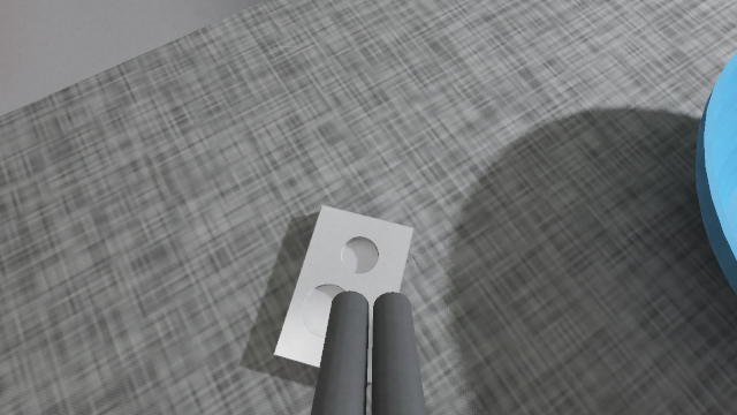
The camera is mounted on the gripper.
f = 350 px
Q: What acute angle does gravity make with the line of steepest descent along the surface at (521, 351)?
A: 90°
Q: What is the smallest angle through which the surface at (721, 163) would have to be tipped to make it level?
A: 39°
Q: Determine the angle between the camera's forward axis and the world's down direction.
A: 19°
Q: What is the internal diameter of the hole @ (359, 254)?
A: 0.7 inches
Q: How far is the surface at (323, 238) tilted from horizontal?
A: 0°
